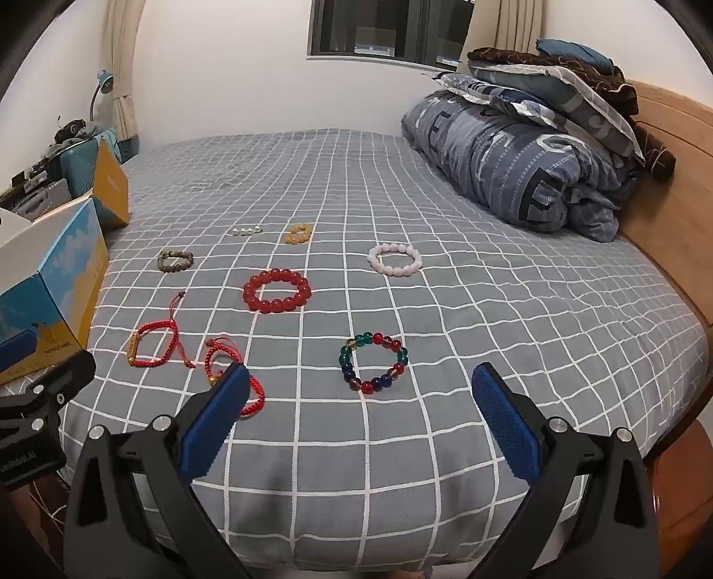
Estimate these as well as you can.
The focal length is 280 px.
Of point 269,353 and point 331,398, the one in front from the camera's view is point 331,398.
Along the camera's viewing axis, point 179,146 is 94.9 cm out.
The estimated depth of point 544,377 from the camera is 21.9 cm.
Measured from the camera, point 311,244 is 39.1 cm away.
